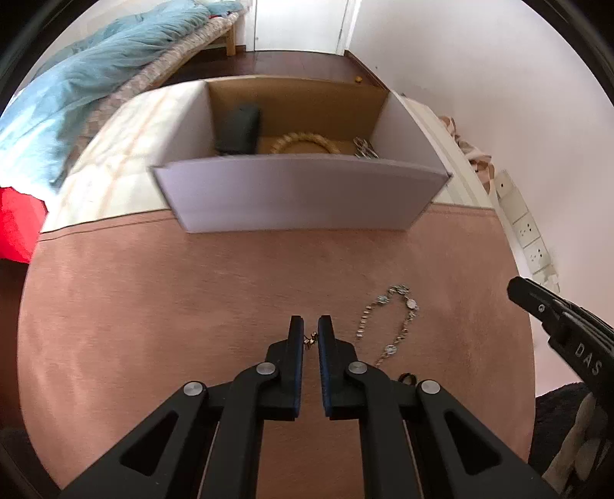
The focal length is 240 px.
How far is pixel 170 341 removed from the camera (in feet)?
0.418

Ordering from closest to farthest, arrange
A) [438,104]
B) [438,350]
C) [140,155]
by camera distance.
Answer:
[438,350]
[140,155]
[438,104]

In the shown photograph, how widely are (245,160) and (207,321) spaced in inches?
3.93

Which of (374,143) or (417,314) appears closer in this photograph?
(417,314)

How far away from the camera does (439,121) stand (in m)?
0.312

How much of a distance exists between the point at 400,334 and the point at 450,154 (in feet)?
0.881

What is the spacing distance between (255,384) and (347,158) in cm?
11.0

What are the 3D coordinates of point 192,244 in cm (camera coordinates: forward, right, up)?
(15.8, -8.6, 1.2)

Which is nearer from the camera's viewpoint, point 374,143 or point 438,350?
point 438,350

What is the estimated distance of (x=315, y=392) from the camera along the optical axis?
5.03 inches

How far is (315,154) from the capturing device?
212mm

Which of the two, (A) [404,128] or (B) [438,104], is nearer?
(A) [404,128]

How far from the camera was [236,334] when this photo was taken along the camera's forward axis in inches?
5.38

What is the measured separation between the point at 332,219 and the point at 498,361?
0.647 ft

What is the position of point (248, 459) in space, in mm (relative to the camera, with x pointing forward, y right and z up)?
(40, -14, -48)

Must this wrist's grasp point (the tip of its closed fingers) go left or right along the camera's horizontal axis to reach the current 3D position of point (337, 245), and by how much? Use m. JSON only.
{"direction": "right", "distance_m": 0.022}

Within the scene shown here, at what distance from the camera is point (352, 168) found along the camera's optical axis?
0.388 feet

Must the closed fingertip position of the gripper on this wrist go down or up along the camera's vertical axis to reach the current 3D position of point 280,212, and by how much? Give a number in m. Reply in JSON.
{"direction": "up", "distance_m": 0.066}

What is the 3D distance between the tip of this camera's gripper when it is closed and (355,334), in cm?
3.7

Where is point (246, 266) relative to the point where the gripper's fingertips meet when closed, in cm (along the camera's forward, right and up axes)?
(2.6, -4.2, 3.1)

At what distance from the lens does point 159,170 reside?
0.100 m

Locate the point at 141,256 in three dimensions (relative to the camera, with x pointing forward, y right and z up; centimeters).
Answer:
(14.8, -12.9, 0.3)

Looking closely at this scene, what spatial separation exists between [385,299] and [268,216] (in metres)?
0.098

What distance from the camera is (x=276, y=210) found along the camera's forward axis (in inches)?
5.87

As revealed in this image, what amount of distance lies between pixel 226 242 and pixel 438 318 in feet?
0.556

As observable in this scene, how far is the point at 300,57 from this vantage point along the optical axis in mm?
1478

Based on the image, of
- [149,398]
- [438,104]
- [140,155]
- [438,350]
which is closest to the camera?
[149,398]
